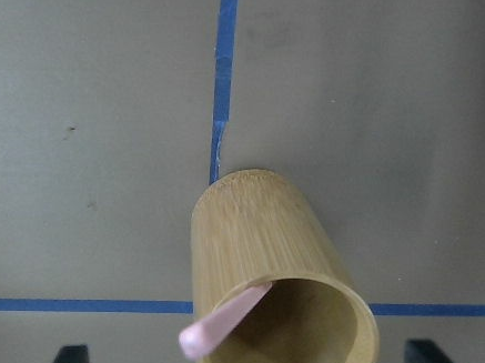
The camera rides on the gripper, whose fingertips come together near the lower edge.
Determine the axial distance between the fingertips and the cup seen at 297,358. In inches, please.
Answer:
Around 4.2 in forward.
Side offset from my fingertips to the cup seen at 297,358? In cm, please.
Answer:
Around 3.6 cm to the right.
